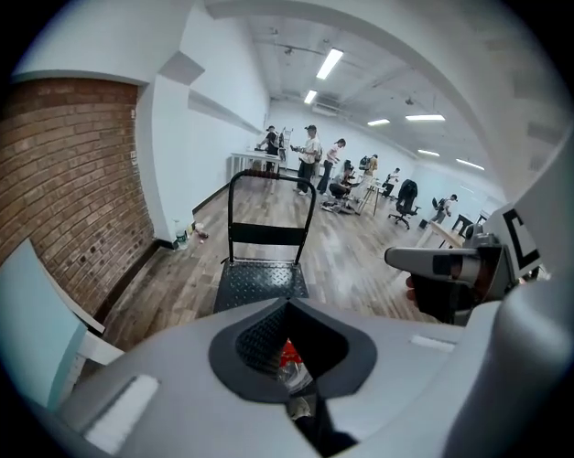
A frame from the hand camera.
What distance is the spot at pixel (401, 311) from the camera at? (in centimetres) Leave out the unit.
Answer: 99
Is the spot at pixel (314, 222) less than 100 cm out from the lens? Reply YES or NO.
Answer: NO
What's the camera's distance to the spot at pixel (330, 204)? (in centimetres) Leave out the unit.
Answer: 282
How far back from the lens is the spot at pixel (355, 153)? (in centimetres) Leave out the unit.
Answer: 511
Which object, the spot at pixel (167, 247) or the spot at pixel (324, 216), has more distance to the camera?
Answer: spot at pixel (324, 216)
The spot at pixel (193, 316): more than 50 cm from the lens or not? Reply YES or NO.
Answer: YES
